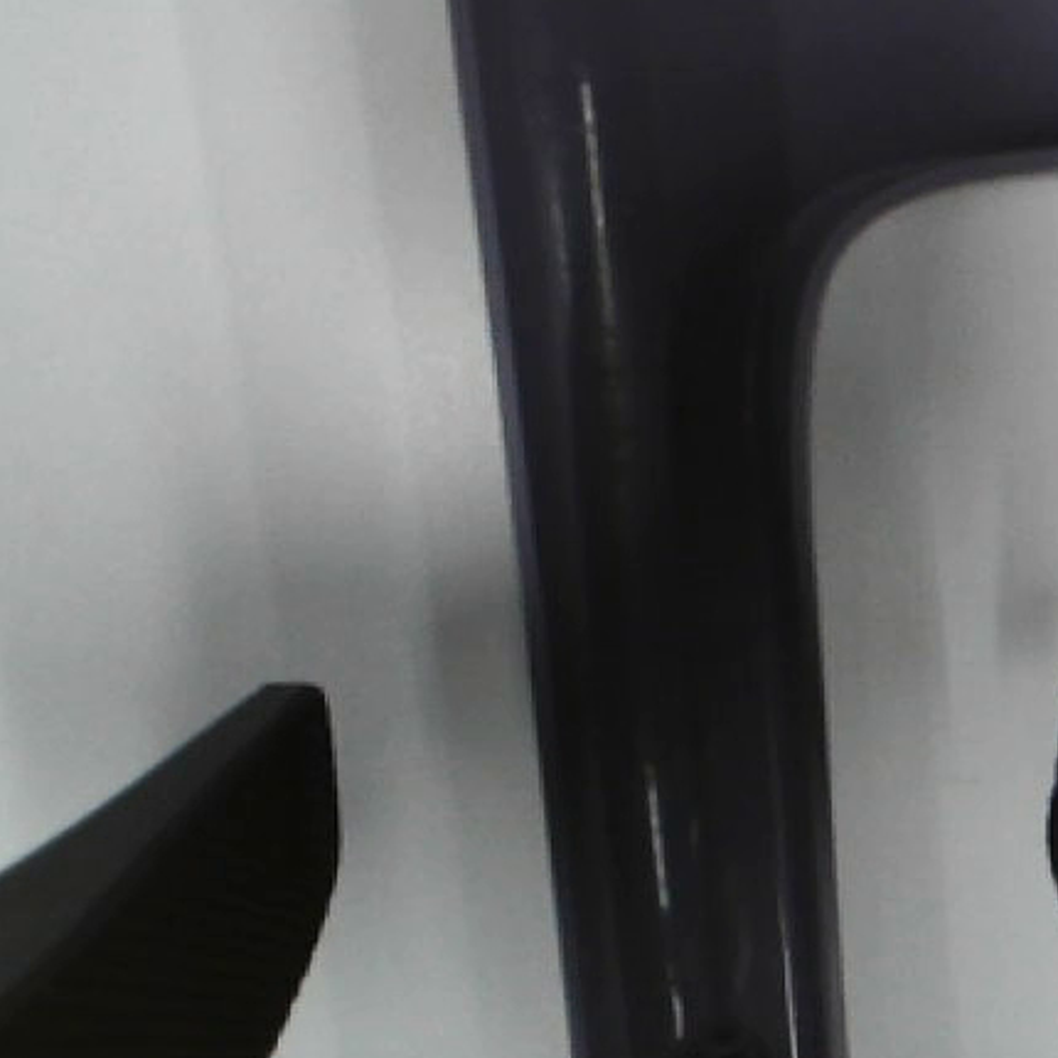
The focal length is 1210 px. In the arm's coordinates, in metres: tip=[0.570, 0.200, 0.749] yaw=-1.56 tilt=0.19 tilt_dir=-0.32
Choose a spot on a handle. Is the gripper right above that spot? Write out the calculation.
Handle: at (650, 527)
Spot straight below the gripper: (680, 698)
Error right in the picture ≈ -0.004 m
Error up in the picture ≈ 0.020 m
Picture right, in the arm's axes = (cos(yaw), sin(yaw)) = (cos(-1.56), sin(-1.56)) = (0.011, -1.000)
Picture up, in the arm's axes = (-sin(yaw), cos(yaw)) = (1.000, 0.011)
Move = error right · picture right + error up · picture up = -0.004 · (0.011, -1.000) + 0.020 · (1.000, 0.011) = (0.020, 0.004) m
Target = tip + move = (0.570, 0.200) + (0.020, 0.004) = (0.590, 0.204) m
Distance to move = √(0.020² + 0.004²) = 0.02040 m
Lined up (within 0.02 m)? 0.02040 ≥ 0.02, so no
